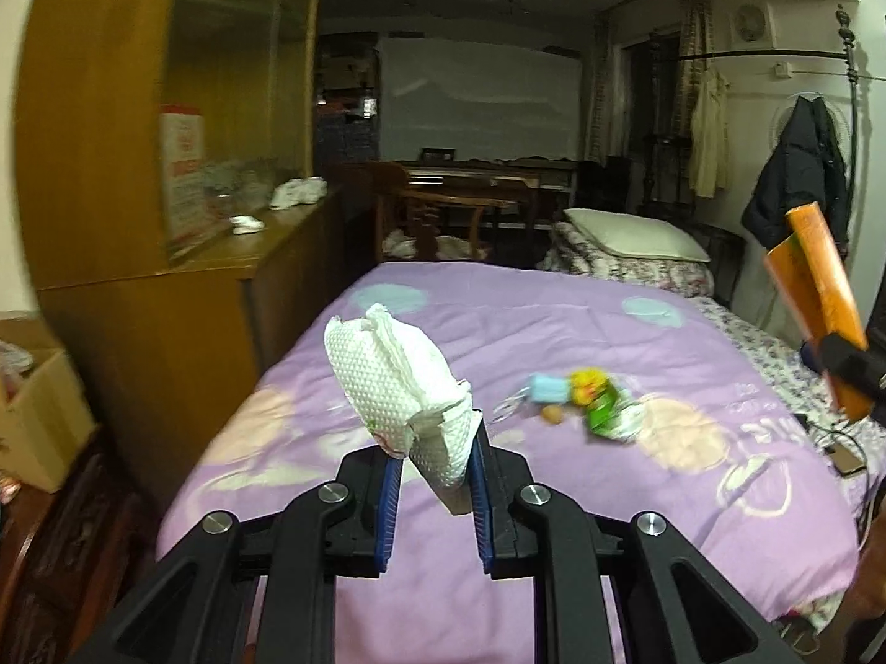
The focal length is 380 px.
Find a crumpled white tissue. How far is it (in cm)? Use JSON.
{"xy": [399, 384], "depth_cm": 10.4}
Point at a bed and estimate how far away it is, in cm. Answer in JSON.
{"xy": [650, 484], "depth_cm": 36.2}
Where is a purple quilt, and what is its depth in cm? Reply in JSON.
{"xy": [465, 615], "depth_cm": 24.8}
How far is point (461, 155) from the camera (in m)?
3.234
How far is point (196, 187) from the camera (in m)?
0.576
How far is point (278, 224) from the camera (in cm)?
77.2
